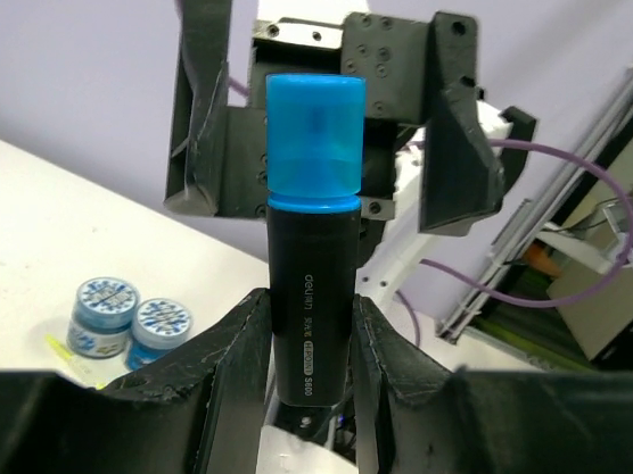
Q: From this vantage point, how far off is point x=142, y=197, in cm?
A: 85.0 centimeters.
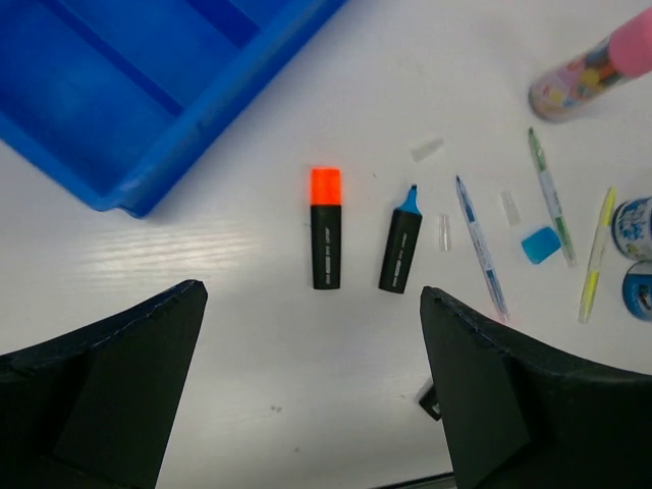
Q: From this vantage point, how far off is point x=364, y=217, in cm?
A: 36.3 centimeters.
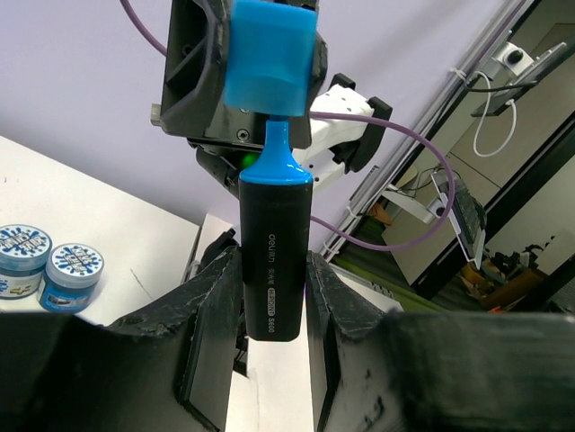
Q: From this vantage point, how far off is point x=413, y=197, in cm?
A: 84.2 centimeters.
